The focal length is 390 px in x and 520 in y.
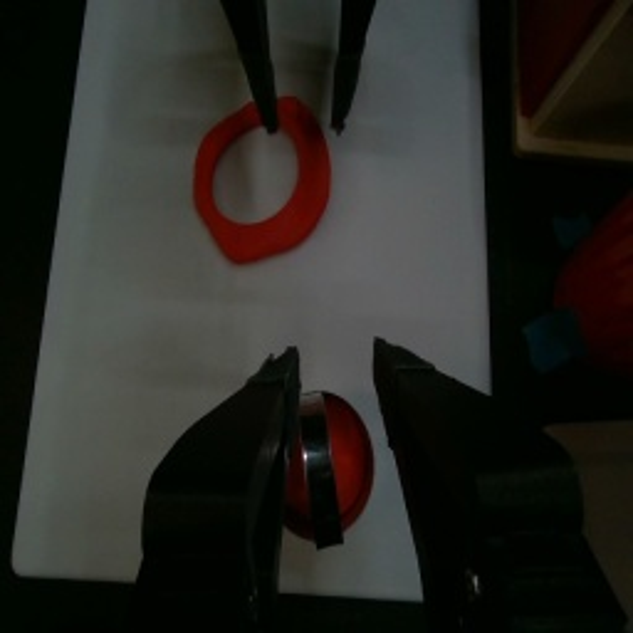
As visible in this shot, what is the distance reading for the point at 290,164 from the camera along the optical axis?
0.25 metres

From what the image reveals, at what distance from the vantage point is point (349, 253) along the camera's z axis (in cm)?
24.1

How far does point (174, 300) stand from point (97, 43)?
0.488 feet

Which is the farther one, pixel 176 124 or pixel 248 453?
pixel 176 124

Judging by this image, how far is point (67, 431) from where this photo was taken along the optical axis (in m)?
0.23

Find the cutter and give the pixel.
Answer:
(335, 471)

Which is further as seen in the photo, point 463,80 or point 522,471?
point 463,80

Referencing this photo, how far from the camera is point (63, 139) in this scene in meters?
0.25

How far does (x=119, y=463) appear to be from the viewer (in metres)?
0.22

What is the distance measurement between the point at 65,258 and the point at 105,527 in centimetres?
12.5

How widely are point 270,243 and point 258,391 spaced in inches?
5.50

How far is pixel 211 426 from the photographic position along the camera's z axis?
89mm

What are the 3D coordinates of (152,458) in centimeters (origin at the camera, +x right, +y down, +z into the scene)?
(-9.4, 6.1, 22.3)

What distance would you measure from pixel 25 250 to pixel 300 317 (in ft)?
0.58

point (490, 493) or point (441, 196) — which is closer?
point (490, 493)

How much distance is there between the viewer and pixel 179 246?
0.793 feet

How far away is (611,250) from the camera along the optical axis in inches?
8.02

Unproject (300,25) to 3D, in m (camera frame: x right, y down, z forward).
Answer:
(-0.009, -0.148, 0.261)
